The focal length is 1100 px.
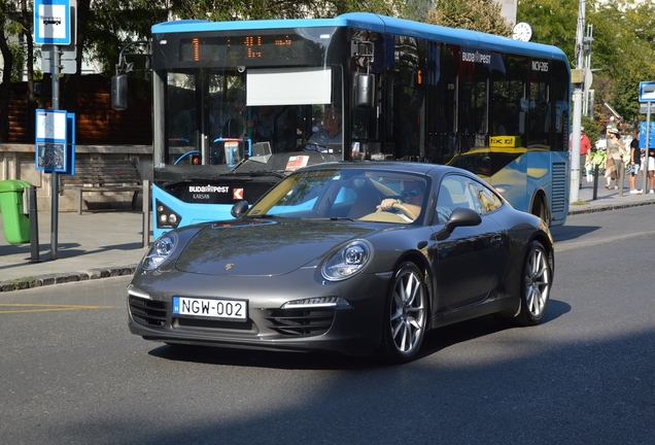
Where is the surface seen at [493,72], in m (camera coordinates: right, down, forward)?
(2.50, -2.25, 16.44)

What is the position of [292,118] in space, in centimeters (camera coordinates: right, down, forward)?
(-40, -119, 1255)

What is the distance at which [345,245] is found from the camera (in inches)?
274

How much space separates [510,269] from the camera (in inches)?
339

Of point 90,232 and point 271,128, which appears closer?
point 271,128

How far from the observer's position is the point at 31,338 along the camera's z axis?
830 cm

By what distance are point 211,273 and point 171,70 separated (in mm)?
6968

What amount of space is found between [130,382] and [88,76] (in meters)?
21.3

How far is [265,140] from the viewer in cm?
1277

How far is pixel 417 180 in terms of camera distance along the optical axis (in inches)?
316

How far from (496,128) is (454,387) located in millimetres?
10335

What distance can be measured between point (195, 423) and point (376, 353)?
1.82 m

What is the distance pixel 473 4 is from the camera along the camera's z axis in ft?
129

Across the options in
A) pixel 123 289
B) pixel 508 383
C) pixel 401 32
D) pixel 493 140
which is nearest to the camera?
pixel 508 383

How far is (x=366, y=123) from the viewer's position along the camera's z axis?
508 inches

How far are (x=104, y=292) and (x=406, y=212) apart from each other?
4742mm

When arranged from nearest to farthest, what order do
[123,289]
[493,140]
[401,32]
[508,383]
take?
[508,383], [123,289], [401,32], [493,140]

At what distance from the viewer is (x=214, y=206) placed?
1280 centimetres

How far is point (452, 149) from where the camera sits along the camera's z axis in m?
15.2

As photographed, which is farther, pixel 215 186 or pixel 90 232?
pixel 90 232

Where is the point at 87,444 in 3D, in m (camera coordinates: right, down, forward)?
(-1.12, 1.04, 5.12)

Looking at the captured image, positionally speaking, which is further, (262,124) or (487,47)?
(487,47)

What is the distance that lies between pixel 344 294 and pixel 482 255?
6.00 feet
